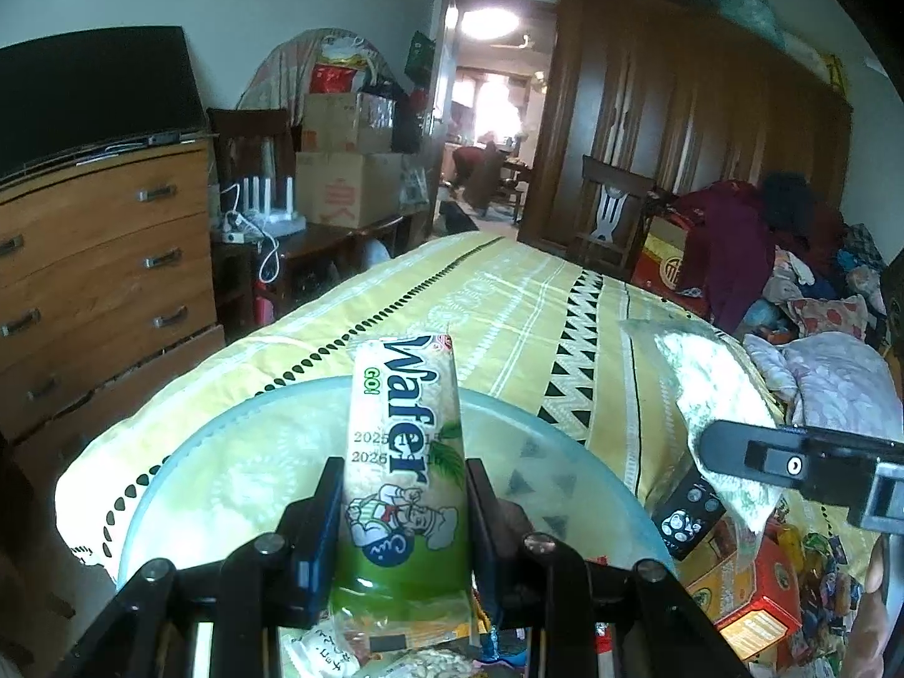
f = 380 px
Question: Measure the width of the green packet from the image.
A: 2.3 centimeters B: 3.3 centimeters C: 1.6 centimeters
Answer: B

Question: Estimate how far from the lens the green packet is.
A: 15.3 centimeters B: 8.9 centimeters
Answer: B

